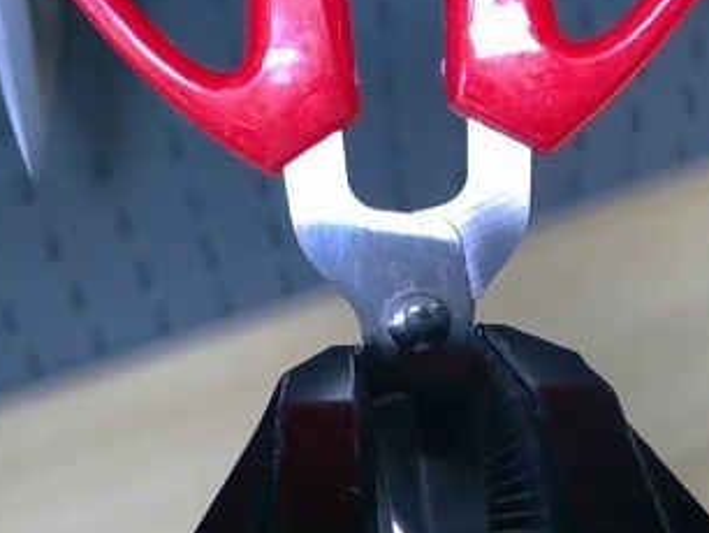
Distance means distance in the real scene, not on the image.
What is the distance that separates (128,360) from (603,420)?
0.284 metres

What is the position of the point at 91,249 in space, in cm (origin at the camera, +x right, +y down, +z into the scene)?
(-9.1, -0.6, 31.6)

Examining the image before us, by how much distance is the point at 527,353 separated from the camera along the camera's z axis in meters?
0.092

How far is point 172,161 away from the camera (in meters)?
0.305

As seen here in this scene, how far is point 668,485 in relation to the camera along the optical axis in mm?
73

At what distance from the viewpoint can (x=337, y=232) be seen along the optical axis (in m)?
0.097

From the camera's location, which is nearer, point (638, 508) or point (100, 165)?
point (638, 508)

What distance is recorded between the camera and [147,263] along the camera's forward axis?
1.070ft

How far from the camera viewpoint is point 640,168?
368 mm

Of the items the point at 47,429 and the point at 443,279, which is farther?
the point at 47,429

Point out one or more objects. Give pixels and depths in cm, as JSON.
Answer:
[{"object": "scissors", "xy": [496, 22], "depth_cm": 9.5}]

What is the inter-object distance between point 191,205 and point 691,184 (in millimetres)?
188

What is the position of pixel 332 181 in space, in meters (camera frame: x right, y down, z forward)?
(-0.002, -0.009, 0.096)

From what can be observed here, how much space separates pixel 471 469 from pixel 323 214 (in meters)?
0.032

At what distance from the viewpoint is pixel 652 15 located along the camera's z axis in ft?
0.325

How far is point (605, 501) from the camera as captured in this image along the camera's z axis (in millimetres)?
69

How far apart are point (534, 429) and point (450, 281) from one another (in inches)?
0.95
